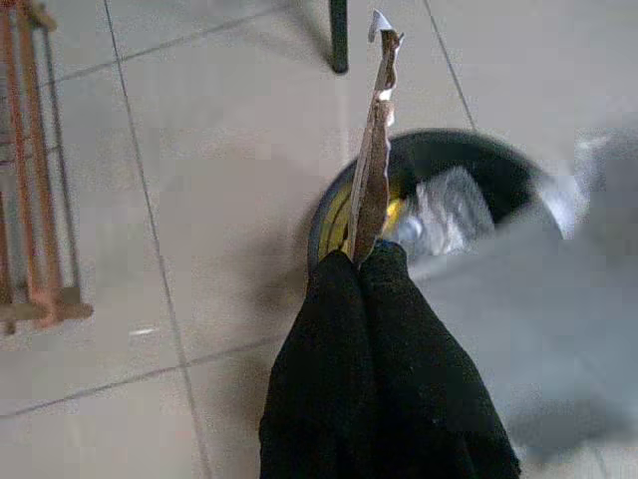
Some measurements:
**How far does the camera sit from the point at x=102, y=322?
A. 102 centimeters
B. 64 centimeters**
B. 64 centimeters

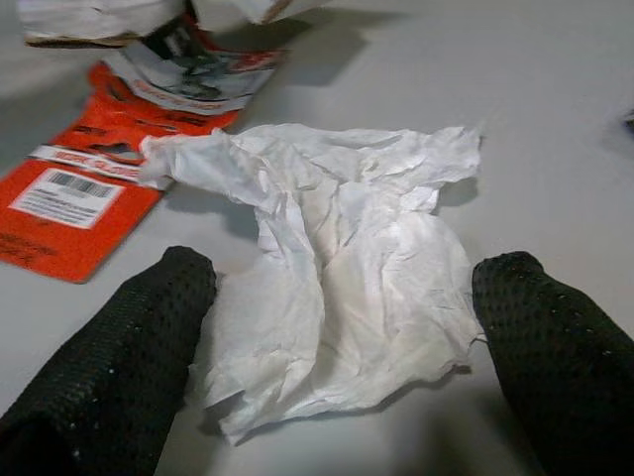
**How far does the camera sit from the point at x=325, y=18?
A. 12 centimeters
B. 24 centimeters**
B. 24 centimeters

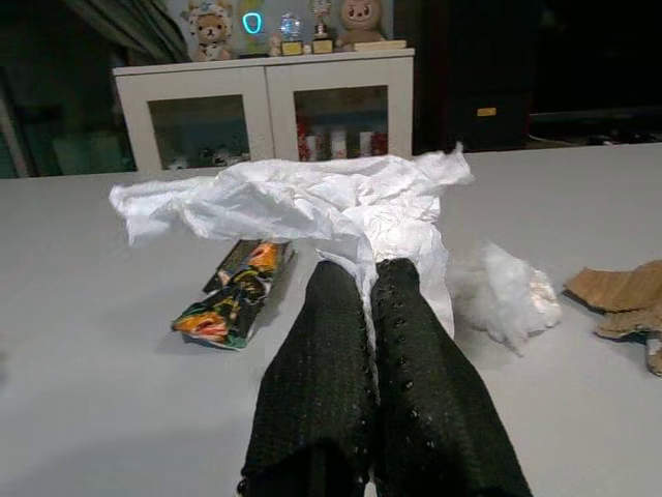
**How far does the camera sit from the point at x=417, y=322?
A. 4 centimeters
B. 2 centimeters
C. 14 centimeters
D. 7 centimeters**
D. 7 centimeters

